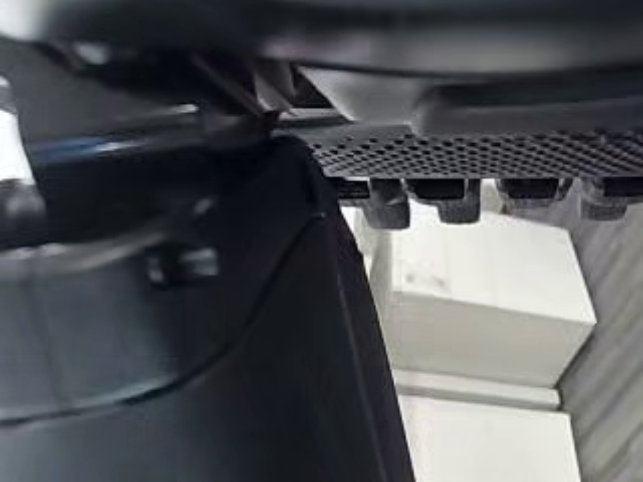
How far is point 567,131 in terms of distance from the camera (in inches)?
2.88

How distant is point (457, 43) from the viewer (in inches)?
2.32

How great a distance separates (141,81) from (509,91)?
0.04 metres

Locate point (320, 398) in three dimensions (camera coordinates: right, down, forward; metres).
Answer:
(0.000, 0.016, 0.061)

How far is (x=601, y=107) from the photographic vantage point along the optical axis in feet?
0.21

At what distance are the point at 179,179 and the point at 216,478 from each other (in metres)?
0.03

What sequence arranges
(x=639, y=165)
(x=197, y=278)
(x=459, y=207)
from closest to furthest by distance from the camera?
(x=197, y=278), (x=639, y=165), (x=459, y=207)

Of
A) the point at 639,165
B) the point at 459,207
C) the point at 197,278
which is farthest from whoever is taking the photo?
the point at 459,207

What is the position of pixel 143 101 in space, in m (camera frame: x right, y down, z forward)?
(-0.015, -0.012, 0.062)

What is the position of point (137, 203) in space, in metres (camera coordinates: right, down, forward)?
(-0.016, -0.003, 0.059)

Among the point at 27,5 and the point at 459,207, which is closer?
the point at 27,5

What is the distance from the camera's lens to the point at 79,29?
0.207 feet

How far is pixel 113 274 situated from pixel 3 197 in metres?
0.02

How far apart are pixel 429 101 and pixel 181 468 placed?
4.5cm

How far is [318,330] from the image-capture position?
0.208 ft

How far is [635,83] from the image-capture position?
6.1 cm

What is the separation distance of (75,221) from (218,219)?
1.3 centimetres

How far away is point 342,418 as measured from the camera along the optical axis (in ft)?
0.20

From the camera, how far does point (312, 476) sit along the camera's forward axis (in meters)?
0.06

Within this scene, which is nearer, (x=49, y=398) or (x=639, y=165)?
(x=49, y=398)

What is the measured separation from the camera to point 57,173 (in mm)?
63
